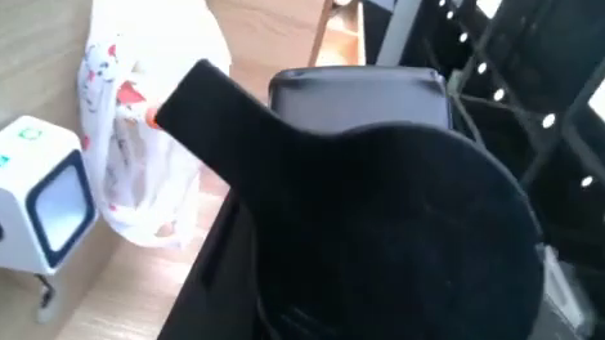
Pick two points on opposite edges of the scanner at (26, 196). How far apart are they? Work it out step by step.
Real size: about 13.9 cm
Endpoints: (3, 127), (53, 274)
Size in pixels = sqrt((53 - 3)^2 + (274 - 127)^2) = 155 px
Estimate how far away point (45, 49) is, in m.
0.41
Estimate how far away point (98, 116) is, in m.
0.48
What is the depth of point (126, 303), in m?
0.66
